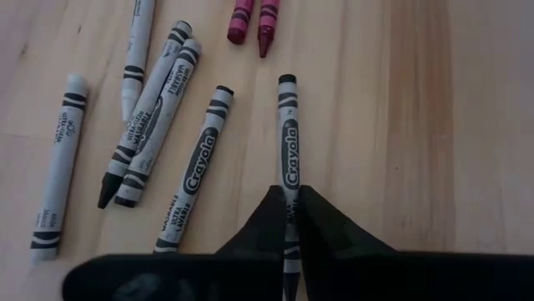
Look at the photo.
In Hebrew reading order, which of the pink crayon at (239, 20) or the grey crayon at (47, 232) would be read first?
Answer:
the pink crayon
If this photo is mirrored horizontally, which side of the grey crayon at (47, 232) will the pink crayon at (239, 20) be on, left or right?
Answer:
left
